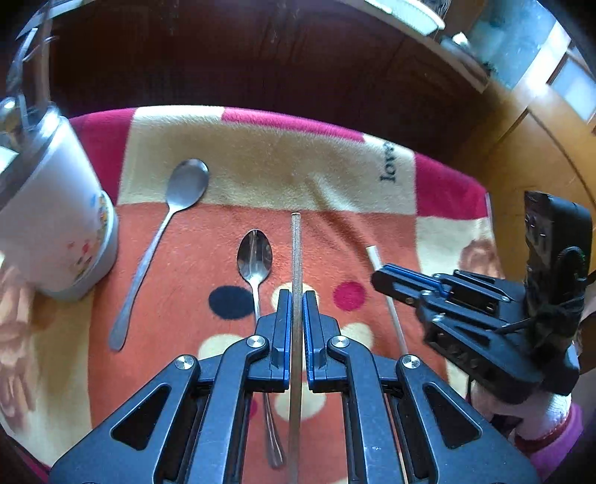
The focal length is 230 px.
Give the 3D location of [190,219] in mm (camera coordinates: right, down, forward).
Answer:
(-93, -21, 188)

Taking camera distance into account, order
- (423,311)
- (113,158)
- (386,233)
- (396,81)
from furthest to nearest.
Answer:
(396,81) → (386,233) → (113,158) → (423,311)

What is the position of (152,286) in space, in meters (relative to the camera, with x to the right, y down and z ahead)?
(-0.112, 0.033, 0.153)

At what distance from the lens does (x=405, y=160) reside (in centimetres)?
26.2

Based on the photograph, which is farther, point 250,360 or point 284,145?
point 284,145

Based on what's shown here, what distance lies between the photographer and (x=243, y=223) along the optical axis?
20.2 centimetres

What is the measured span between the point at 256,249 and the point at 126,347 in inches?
5.32

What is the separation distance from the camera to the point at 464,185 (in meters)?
0.309

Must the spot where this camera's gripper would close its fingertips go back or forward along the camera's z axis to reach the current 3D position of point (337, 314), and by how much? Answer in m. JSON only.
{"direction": "forward", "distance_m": 0.059}

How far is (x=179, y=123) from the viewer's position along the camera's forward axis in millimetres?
178

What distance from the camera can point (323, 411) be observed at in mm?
145

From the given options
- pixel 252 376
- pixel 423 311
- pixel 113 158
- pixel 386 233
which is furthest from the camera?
pixel 386 233

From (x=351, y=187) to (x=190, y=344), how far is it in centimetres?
21.6

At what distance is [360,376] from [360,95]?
0.979 m

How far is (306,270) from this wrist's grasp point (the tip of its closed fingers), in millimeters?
72

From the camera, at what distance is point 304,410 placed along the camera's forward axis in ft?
0.468

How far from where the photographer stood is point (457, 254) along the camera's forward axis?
0.939ft

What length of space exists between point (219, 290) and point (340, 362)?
0.122 metres

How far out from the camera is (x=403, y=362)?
0.066m

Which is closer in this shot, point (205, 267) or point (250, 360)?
point (250, 360)

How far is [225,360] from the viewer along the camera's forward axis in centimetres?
6.9

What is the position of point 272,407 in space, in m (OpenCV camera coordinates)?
(-0.016, 0.121, 0.138)

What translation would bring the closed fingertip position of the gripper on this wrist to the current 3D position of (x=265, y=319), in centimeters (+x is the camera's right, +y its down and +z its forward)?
(-1.3, -0.2, -3.4)

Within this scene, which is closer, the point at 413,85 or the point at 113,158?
the point at 113,158

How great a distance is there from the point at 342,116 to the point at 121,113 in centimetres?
89.3

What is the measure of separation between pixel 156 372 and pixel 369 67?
3.264 ft

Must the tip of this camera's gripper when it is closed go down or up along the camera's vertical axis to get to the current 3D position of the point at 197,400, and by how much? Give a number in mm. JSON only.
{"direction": "down", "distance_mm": 17}
